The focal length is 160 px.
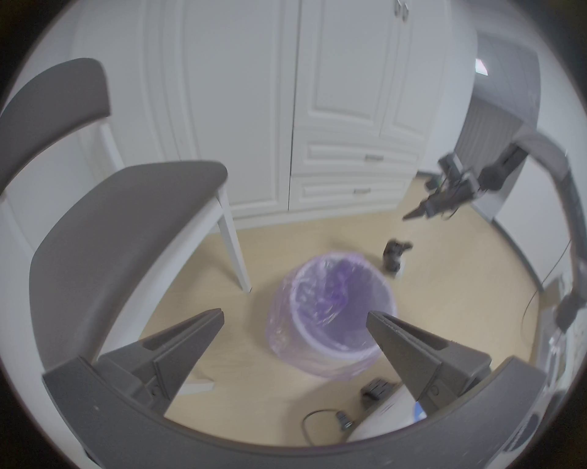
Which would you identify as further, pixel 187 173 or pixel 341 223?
pixel 341 223

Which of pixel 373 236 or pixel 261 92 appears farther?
pixel 373 236

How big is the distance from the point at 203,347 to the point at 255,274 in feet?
1.768

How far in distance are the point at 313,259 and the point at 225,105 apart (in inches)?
20.33

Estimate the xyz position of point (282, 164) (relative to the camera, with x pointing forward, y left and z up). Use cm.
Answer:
(57.4, 4.2, 27.3)

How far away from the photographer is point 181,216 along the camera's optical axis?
0.520 ft

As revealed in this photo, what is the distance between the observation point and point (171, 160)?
0.431 metres

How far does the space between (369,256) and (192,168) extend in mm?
728

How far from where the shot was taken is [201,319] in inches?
2.95

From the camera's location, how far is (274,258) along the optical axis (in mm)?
651

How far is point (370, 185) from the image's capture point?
76.8 cm

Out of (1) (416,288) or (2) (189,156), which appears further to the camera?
(1) (416,288)

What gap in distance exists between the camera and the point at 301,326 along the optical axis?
0.843ft

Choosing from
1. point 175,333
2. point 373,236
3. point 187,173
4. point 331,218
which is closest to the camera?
point 175,333

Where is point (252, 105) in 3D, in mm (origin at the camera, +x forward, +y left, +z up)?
(397, 126, 404)

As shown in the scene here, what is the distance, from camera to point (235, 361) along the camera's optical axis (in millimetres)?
368

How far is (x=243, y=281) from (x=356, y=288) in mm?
330

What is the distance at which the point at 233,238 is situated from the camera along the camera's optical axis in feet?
1.144

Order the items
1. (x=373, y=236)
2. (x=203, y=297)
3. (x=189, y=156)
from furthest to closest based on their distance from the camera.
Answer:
(x=373, y=236) → (x=203, y=297) → (x=189, y=156)

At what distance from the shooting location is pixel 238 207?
656mm

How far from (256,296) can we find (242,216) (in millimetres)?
358

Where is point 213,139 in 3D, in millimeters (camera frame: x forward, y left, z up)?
(436, 261, 316)

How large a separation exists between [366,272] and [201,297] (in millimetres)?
542
